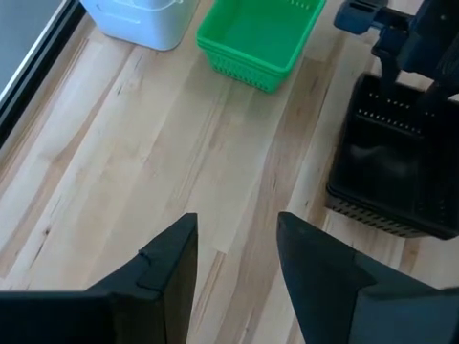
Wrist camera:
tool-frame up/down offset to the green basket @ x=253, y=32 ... 0.09 meters up
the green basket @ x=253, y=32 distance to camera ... 0.42 meters
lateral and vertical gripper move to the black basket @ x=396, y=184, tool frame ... 0.20 meters right, then 0.08 meters down
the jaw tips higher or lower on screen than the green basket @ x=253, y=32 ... lower
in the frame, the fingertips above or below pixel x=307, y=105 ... below
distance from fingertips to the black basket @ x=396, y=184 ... 0.32 meters
